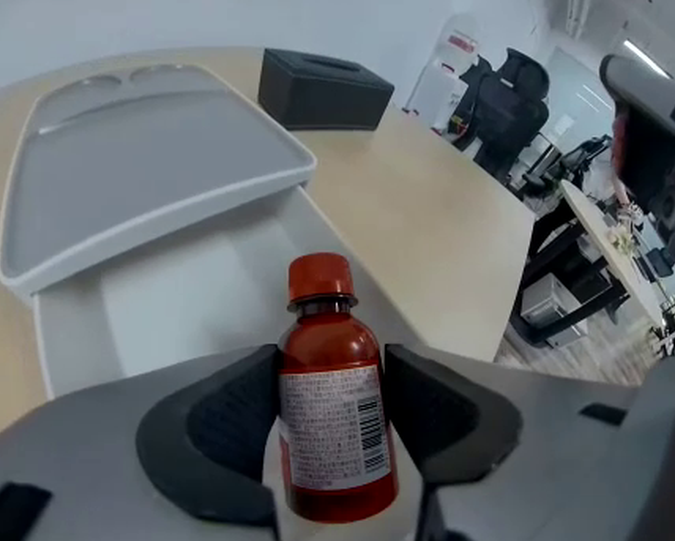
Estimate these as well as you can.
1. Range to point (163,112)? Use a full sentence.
Relative to the camera, point (163,112) sits at a depth of 12.7cm.
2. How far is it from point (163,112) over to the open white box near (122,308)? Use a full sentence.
The straight-line distance between point (163,112) and the open white box near (122,308) is 14.2cm.
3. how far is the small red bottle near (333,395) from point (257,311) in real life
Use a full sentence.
Measured in 3D, the distance from point (257,311) to the small red bottle near (333,395) is 9.2cm.
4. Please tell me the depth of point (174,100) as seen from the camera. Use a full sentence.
In camera coordinates, point (174,100) has a depth of 14.0cm.
